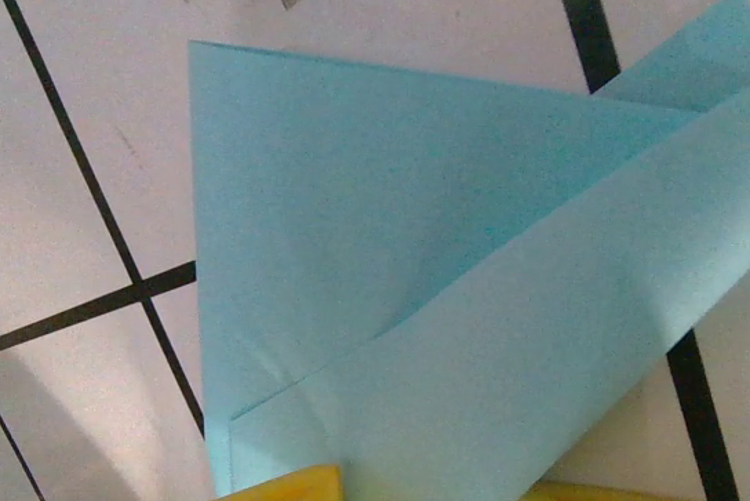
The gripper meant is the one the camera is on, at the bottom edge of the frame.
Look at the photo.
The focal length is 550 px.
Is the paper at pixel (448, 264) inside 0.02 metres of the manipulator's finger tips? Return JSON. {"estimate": false}
